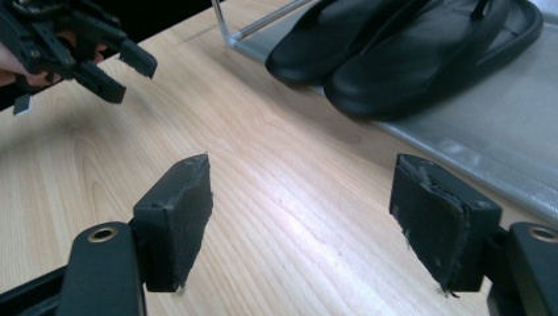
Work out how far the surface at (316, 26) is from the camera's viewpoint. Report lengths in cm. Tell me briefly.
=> Around 34.7 centimeters.
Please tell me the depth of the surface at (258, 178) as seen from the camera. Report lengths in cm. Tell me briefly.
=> Close to 26.4 centimeters.
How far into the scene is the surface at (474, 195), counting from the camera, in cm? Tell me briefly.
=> That's 7.2 centimeters.
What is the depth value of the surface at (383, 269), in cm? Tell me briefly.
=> The surface at (383, 269) sits about 19.6 centimeters away.
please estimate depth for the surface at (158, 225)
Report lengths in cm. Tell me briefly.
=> It's 6.7 centimeters away.
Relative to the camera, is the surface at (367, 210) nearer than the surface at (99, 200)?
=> Yes.
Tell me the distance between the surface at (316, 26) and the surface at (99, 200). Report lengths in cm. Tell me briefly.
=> About 30.8 centimeters apart.
